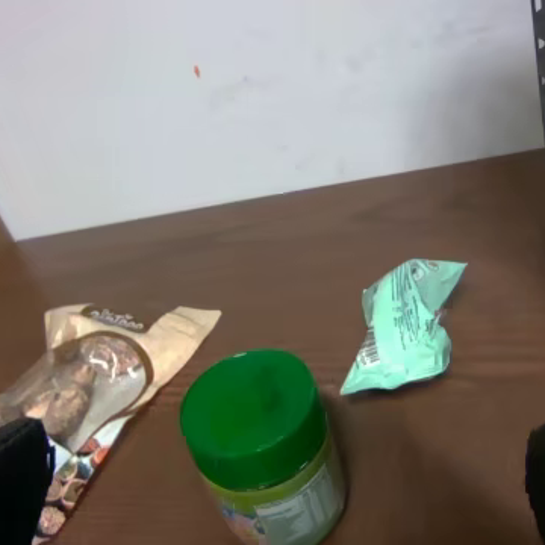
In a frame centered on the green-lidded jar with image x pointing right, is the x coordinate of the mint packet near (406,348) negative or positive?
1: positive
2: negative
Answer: 1
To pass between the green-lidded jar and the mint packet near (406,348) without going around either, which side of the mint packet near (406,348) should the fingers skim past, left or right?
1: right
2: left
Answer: 2
